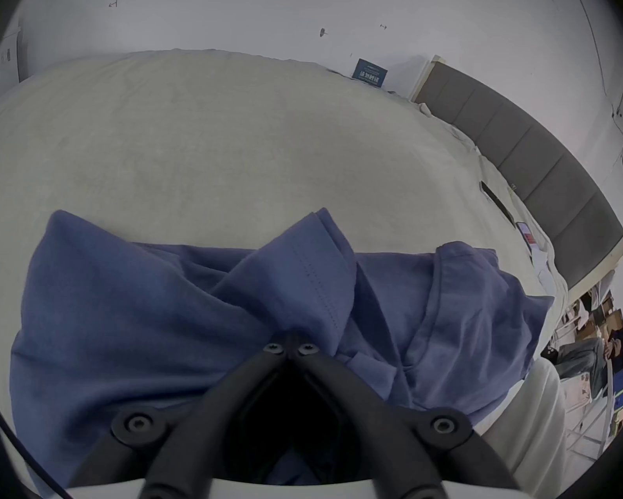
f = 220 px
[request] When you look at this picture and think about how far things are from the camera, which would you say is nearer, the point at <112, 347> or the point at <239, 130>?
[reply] the point at <112, 347>
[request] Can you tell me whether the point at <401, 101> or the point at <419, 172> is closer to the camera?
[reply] the point at <419, 172>
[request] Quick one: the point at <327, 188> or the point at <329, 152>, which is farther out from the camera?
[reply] the point at <329, 152>
